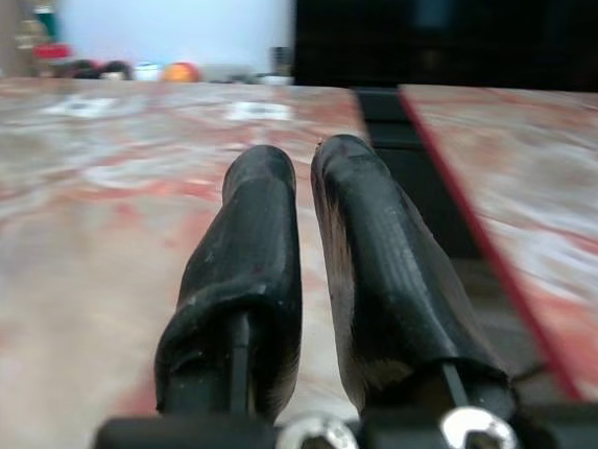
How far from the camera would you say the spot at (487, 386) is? The camera is 0.068 m from the spot at (487, 386).
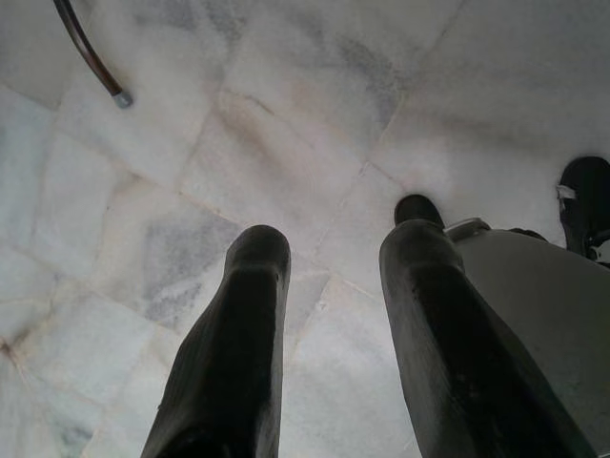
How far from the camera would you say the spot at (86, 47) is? The camera is 0.571 m from the spot at (86, 47).
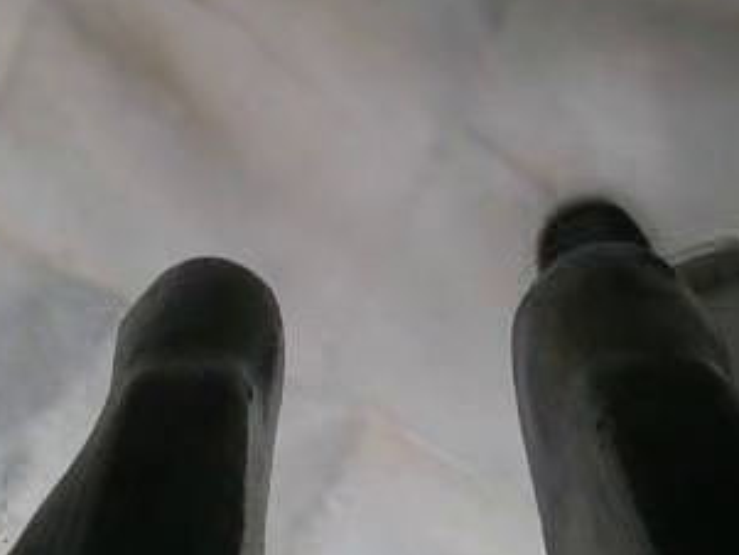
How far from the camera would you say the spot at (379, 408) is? The camera is 0.625 m from the spot at (379, 408).
